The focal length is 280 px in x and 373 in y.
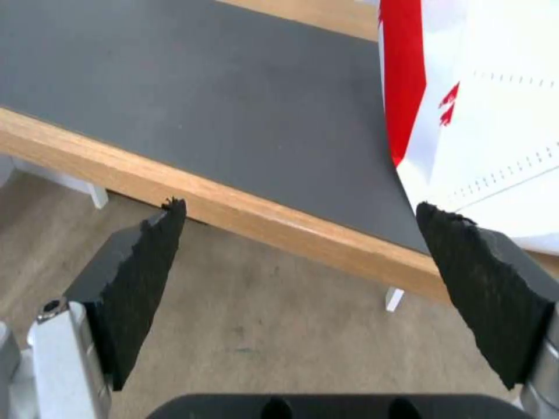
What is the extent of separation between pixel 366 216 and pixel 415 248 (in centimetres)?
4.4

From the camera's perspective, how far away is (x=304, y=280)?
3.898 ft

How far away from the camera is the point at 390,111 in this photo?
26.2cm

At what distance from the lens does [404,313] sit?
1.187 metres

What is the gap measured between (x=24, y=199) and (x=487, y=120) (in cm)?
161.4

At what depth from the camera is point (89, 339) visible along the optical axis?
0.228 ft

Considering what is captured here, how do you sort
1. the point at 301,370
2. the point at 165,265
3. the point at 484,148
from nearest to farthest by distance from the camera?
the point at 165,265 → the point at 484,148 → the point at 301,370

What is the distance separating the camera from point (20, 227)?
111.7 centimetres

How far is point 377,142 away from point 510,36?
0.491 feet

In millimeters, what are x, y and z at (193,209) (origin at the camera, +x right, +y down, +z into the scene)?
(-79, 0, 251)

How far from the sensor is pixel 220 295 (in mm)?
1082

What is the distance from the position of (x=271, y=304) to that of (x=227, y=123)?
865 millimetres

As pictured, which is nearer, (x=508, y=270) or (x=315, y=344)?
(x=508, y=270)

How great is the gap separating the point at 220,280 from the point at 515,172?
1.031 m

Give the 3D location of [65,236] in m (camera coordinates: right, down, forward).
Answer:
(-0.876, 0.081, 1.127)

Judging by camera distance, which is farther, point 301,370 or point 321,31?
point 301,370

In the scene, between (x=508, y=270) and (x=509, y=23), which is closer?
(x=508, y=270)

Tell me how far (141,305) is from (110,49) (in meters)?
0.393

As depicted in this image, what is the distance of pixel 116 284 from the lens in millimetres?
77

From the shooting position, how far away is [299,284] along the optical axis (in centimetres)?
117.3

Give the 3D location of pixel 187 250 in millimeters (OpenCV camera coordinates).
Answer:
(-396, 128, 1179)

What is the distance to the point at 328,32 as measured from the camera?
20.12 inches

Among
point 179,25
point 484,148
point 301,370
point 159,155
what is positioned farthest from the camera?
point 301,370
